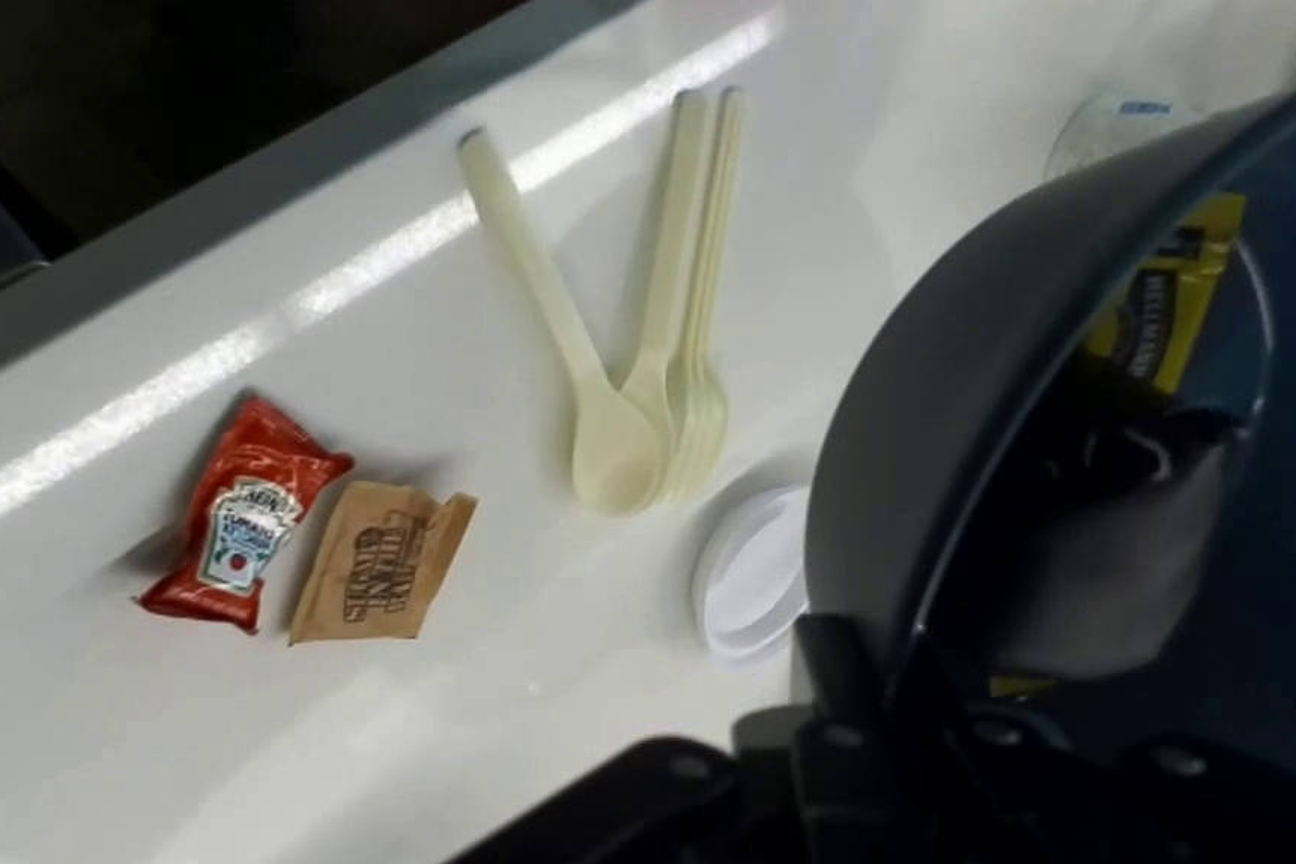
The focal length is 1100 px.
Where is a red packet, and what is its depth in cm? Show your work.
Location: (271, 468)
Edge pixels: (188, 618), (300, 429)
Size in pixels = √((300 - 188)² + (618 - 429)²) = 220 px
Actual size ≈ 6.3 cm
Distance = focal length × actual size / size in pixels = 1100 × 6.3 / 220 = 31.5 cm
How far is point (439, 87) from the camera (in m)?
0.316
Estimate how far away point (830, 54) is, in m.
0.388
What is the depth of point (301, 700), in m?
0.375
